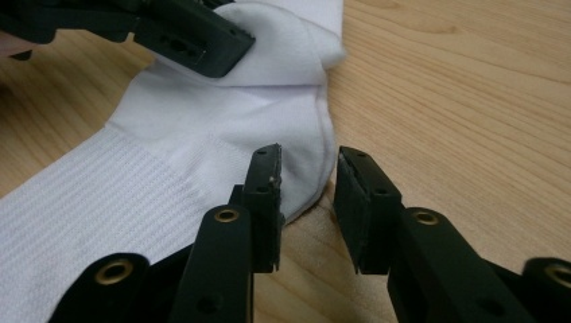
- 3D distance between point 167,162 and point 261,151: 4.1 cm
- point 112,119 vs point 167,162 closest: point 167,162
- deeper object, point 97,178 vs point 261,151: point 97,178
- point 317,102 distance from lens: 11.4 cm
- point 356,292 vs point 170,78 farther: point 170,78
